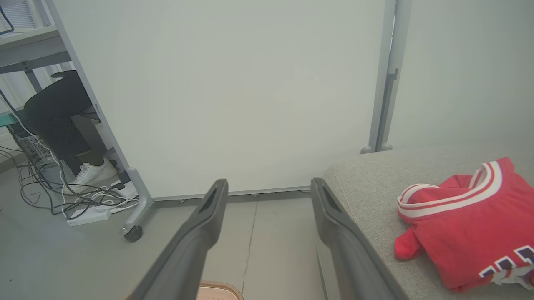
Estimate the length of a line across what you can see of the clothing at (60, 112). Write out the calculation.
Real span ≈ 38.4 cm
Endpoints: (46, 87), (82, 152)
Apparent span = √((82 − 46)² + (152 − 87)²) = 74 px
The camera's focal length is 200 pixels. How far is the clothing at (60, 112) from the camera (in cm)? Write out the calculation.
Depth = focal length × real span ÷ apparent span = 200 × 38.4 ÷ 74 = 103.8 cm
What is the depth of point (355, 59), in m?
0.633
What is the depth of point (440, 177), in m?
0.362
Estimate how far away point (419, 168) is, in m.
0.400
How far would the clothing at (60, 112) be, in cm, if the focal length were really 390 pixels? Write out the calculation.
Depth = focal length × real span ÷ apparent span = 390 × 38.4 ÷ 74 = 202.4 cm
